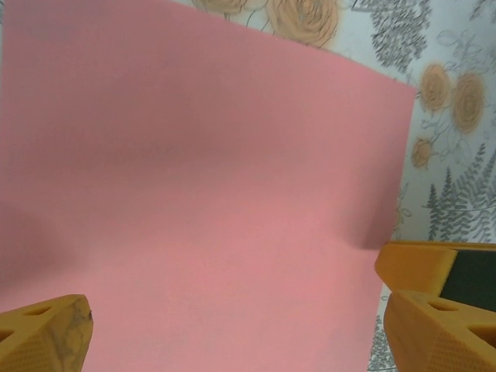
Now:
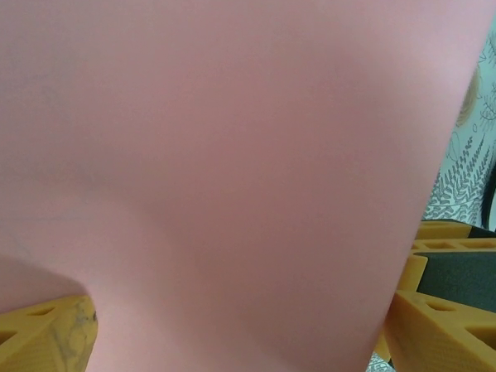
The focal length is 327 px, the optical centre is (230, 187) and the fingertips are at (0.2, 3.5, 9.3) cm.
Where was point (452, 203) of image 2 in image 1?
[470, 208]
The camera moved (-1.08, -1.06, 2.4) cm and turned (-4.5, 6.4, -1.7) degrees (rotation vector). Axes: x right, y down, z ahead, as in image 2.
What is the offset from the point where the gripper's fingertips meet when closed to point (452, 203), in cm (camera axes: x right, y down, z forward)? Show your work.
In image 1: (470, 208)
Lens distortion: small
Without the rotation = (470, 208) rotated by (4.5, -6.4, 1.7) degrees = (417, 188)
Parallax in x = 417 - 452 = -35 px
Pixels from centre = 417 - 230 = 187 px
Depth = (focal length · move right - pixels from centre · move ahead) / parallax = (327 · (-1.08) - 187 · 2.4) / (-35) = (-353.16 - 448.8) / (-35) = -801.96 / (-35) = 22.9 cm
Right of the camera ≈ 15.7 cm
Down from the camera ≈ 1.1 cm
Offset = (right, down, depth) - fingertips = (15.7, 1.1, 22.9) - (0.2, 3.5, 9.3) = (15.5, -2.4, 13.6) cm
If I closed now, would that point be between the fingertips? no
